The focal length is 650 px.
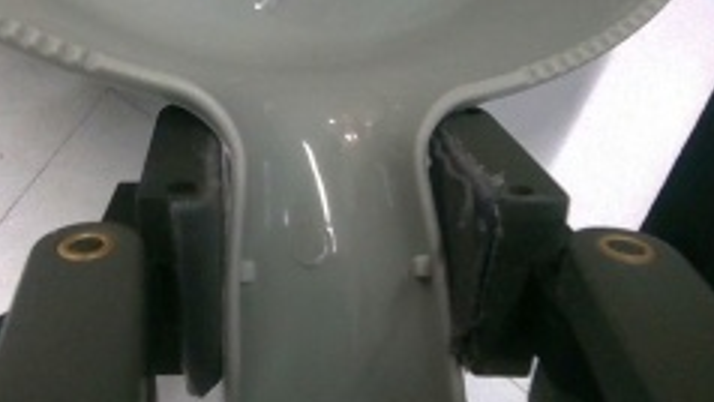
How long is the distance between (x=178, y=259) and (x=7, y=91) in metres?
0.062

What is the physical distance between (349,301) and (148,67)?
0.044 m

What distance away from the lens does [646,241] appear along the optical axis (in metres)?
0.085

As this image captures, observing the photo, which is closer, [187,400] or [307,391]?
[307,391]

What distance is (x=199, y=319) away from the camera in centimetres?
8.2

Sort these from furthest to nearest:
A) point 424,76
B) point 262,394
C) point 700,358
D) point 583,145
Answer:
1. point 583,145
2. point 424,76
3. point 262,394
4. point 700,358

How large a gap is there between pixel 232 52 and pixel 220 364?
2.33 inches

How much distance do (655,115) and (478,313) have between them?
3.65 inches

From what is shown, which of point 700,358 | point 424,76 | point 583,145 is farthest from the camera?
point 583,145

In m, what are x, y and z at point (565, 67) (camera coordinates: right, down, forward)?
(0.032, -0.021, 0.106)

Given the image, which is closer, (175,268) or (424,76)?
(175,268)

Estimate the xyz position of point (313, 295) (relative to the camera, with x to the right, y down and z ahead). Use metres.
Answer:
(-0.007, 0.014, 0.095)

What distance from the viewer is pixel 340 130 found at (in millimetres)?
107

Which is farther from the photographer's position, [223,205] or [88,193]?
[88,193]

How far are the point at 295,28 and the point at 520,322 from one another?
0.228 ft

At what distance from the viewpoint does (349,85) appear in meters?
0.116

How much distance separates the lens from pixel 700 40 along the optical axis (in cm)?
16.4

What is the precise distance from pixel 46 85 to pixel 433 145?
0.073 meters

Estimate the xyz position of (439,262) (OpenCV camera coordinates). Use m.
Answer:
(0.011, 0.009, 0.095)

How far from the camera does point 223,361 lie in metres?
0.088

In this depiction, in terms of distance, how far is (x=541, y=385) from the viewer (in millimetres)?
86

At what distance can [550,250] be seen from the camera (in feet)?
0.277

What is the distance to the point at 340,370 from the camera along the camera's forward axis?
9.3cm
